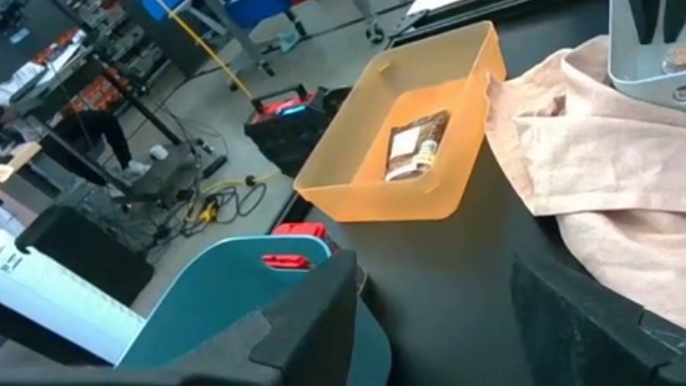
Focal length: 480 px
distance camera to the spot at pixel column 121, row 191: 3.456 m.
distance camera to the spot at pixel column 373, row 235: 0.514 m.
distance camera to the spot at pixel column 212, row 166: 3.436 m.
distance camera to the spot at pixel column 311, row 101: 2.098 m.
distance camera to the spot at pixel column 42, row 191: 2.807 m.
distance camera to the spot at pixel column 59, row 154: 3.232 m.
